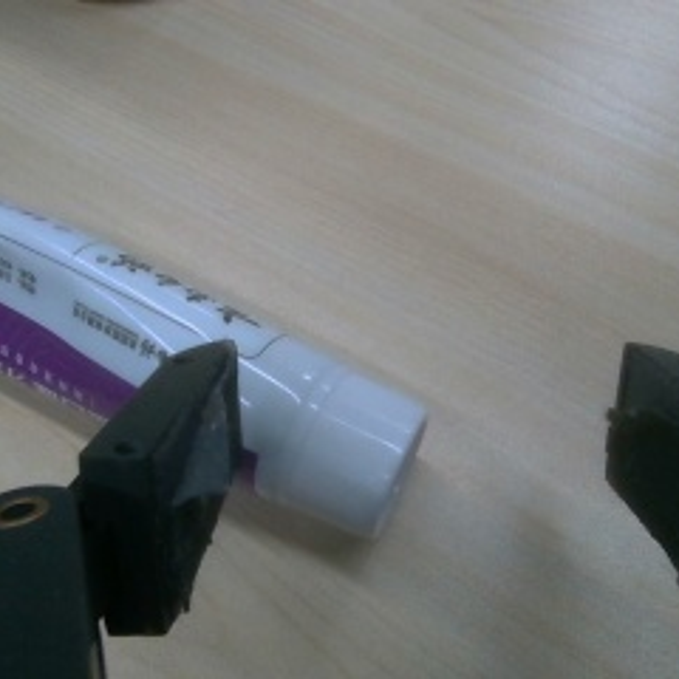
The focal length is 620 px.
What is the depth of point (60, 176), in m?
0.173
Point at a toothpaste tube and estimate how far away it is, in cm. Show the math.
Location: (26, 292)
Opposite edges: (49, 395), (118, 249)
Span in the image = √((118 − 49)² + (395 − 249)²) = 161 px
True span ≈ 3.5 cm
Depth = focal length × true span / span in the image = 620 × 3.5 / 161 = 13.5 cm
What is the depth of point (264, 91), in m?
0.187
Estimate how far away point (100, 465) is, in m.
0.062
